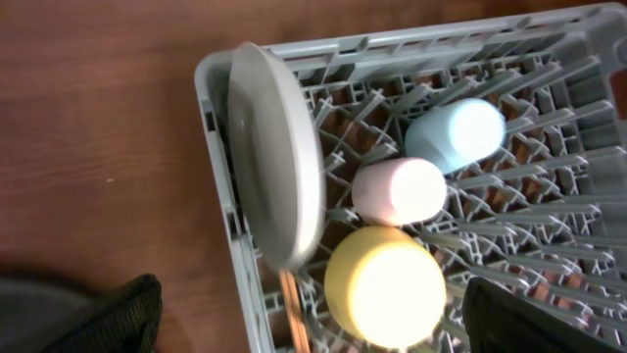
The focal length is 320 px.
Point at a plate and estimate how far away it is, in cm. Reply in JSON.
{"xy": [272, 133], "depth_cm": 21.6}
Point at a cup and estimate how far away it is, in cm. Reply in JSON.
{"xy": [399, 185], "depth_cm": 28.7}
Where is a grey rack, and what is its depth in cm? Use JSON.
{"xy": [525, 230], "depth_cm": 39.6}
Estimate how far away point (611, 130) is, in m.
0.40
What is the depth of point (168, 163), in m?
0.37
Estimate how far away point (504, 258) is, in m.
0.40
